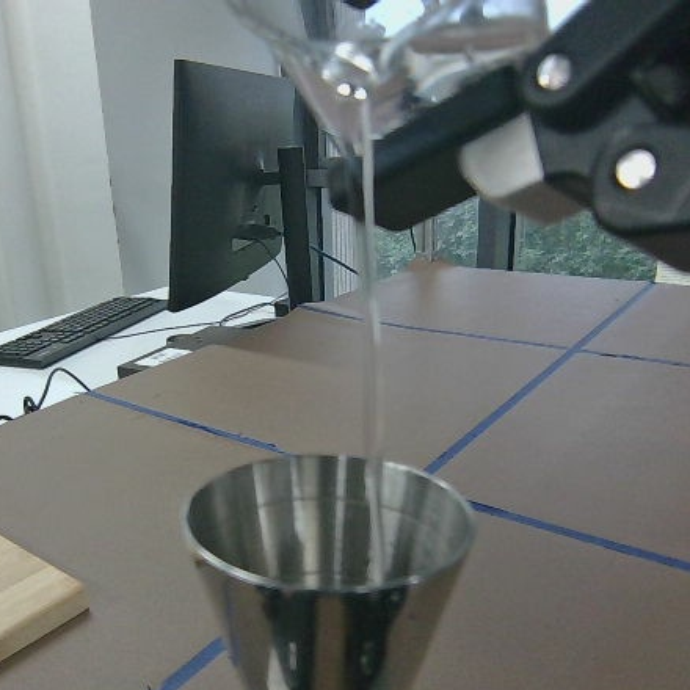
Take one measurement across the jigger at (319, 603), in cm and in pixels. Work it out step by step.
Physical size ≈ 5.2 cm
Opposite edges: (212, 603), (446, 603)
Size in the image = 446 - 212 = 234 px
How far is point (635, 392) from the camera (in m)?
0.72
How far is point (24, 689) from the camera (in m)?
0.38
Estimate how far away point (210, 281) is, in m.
1.07
